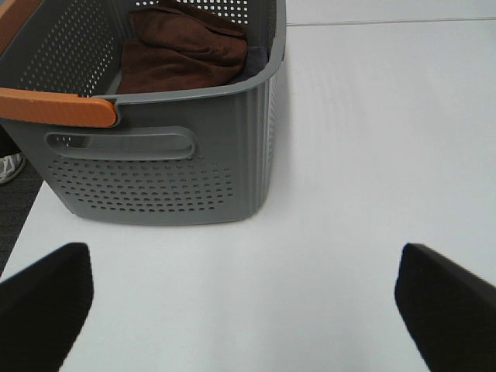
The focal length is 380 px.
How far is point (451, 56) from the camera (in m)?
0.586
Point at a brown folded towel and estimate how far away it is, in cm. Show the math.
Location: (182, 50)
Opposite edges: (123, 47), (247, 42)
Apparent size = sqrt((247 - 123)**2 + (47 - 42)**2) = 124 px
True size ~ 20.1 cm
Distance from the camera = focal length * true size / apparent size = 380 * 20.1 / 124 = 61.6 cm
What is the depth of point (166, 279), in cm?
38.1
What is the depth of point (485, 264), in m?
0.371
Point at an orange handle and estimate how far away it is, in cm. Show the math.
Location: (54, 105)
Opposite edges: (56, 124), (59, 93)
Apparent size = sqrt((59 - 56)**2 + (124 - 93)**2) = 31 px
True size ~ 2.3 cm
Distance from the camera = focal length * true size / apparent size = 380 * 2.3 / 31 = 28.2 cm
